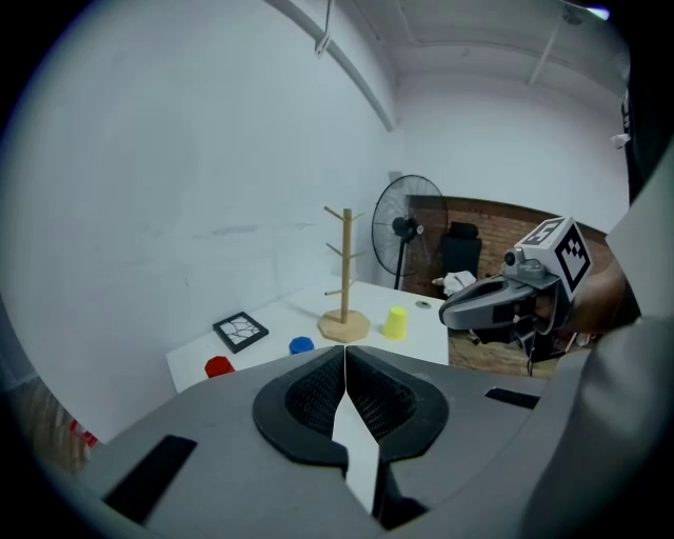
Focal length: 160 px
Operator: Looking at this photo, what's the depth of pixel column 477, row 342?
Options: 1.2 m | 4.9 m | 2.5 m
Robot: 1.2 m
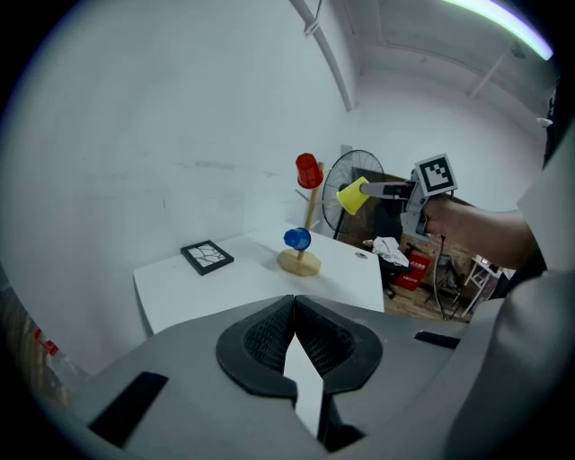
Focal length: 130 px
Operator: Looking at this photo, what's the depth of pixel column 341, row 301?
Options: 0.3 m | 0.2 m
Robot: 0.3 m
